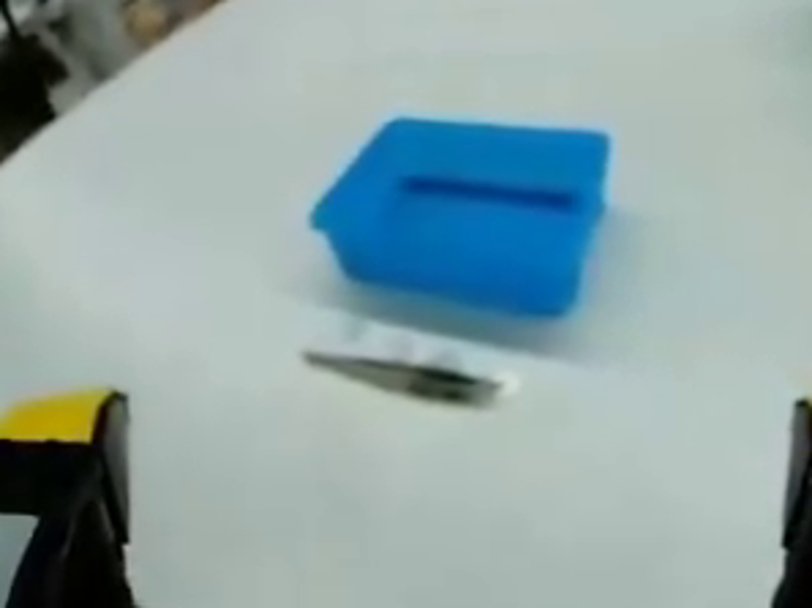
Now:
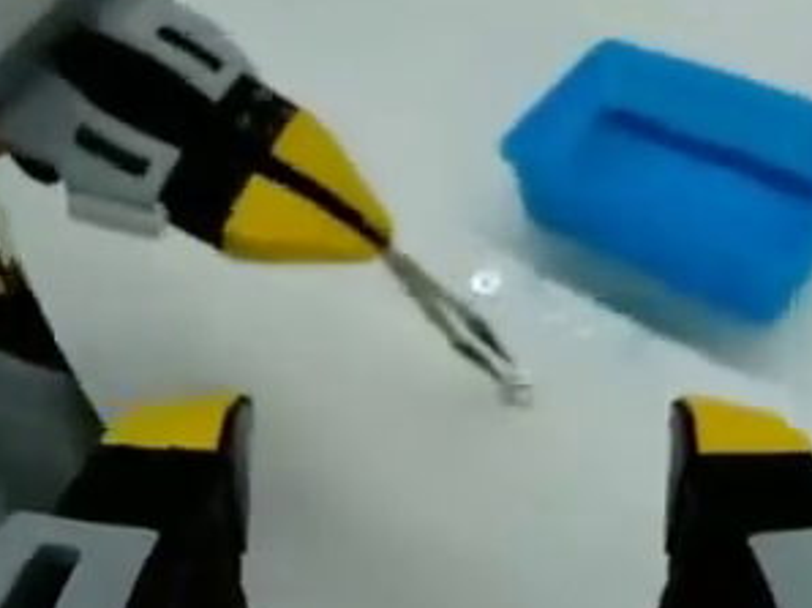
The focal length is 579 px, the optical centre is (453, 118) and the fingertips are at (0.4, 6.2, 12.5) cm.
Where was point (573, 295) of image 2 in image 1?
[394, 329]
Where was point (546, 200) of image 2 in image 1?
[357, 257]
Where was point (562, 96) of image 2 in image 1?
[359, 171]
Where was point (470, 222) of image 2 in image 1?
[291, 286]
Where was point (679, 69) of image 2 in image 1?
[456, 130]
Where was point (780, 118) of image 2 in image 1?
[542, 150]
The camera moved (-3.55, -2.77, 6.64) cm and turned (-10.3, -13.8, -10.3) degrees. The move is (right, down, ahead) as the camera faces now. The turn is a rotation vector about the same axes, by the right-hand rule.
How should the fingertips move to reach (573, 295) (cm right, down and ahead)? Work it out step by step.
Same point in image 1: (394, 329)
Lens distortion: small
Corrected for the turn = (394, 329) rotated by (10.3, 13.8, 10.3) degrees = (507, 216)
Parallax in y = 216 - 295 = -79 px
Pixels from centre = 216 - 118 = 98 px
Depth = (focal length * move down - pixels from centre * move ahead) / parallax = (579 * (-2.77) - 98 * 6.64) / (-79) = (-1603.83 - 650.72) / (-79) = -2254.55 / (-79) = 28.5 cm
Right of the camera ~ 6.2 cm
Down from the camera ~ 9.2 cm
Offset = (right, down, depth) - fingertips = (6.2, 9.2, 28.5) - (0.4, 6.2, 12.5) = (5.8, 3.0, 16.0) cm
Would the fingertips close on that exact spot? no
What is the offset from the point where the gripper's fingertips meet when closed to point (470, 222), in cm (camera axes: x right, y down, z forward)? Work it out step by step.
Same point in image 1: (291, 286)
Lens distortion: too large to triangulate
Depth by eye ~ 33.6 cm
Right of the camera = (x - centre x) * depth / focal length = (470 - 453) * 33.6 / 579 = 1.0 cm
Down from the camera = (y - centre y) * depth / focal length = (222 - 118) * 33.6 / 579 = 6.0 cm
Offset = (right, down, depth) - fingertips = (1.0, 6.0, 33.6) - (0.4, 6.2, 12.5) = (0.6, -0.2, 21.1) cm
Would the fingertips close on that exact spot? no
